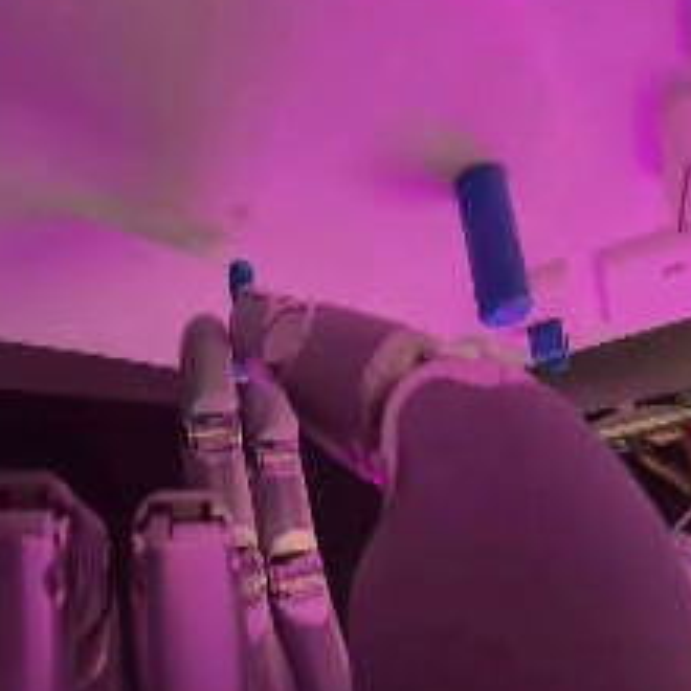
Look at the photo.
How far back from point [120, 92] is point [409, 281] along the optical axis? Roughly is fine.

113mm

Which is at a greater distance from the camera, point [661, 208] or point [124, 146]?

point [661, 208]

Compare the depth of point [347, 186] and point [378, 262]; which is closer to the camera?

point [347, 186]

